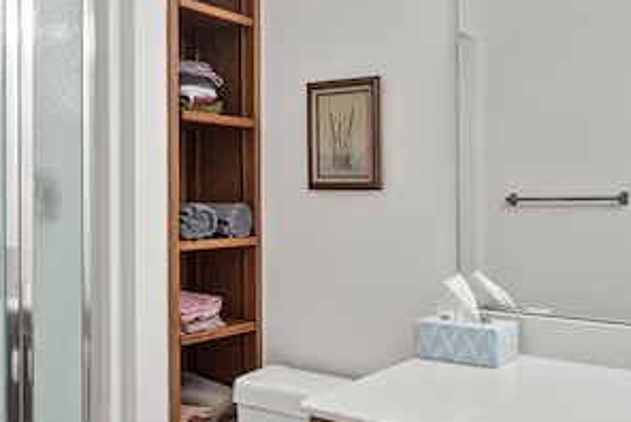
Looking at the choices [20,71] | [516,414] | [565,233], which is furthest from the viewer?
[20,71]

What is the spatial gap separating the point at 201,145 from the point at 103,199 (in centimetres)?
54

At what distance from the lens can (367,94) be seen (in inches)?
83.0

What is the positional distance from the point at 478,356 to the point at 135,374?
40.3 inches

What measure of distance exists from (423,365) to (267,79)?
3.86 feet

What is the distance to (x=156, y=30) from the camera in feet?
7.26

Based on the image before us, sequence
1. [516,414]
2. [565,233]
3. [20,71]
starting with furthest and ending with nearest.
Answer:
[20,71] → [565,233] → [516,414]

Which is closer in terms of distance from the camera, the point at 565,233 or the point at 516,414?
the point at 516,414

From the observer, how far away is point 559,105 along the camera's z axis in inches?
67.3

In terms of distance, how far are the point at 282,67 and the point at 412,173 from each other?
2.04 feet

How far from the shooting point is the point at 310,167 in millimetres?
2275

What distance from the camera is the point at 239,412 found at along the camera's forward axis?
2147 mm

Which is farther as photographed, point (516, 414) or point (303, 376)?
point (303, 376)

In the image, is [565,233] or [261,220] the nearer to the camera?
[565,233]

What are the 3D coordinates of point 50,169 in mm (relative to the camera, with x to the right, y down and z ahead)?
(-695, -99, 2107)

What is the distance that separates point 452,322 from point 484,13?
2.67ft

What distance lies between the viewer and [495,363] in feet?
5.18

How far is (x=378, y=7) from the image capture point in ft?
6.91

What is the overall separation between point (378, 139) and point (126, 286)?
2.72 feet

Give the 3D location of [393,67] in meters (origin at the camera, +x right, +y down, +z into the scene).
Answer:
(0.23, -0.41, 2.06)

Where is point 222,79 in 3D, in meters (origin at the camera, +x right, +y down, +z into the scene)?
(-0.29, -0.43, 2.53)

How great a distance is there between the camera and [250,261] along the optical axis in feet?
7.99

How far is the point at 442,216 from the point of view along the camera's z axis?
76.4 inches
